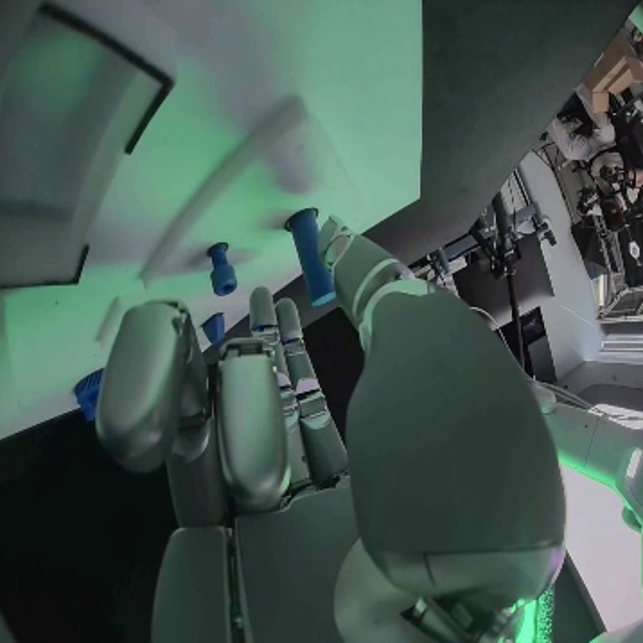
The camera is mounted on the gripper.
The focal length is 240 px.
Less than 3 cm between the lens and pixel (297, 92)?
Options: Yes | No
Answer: No
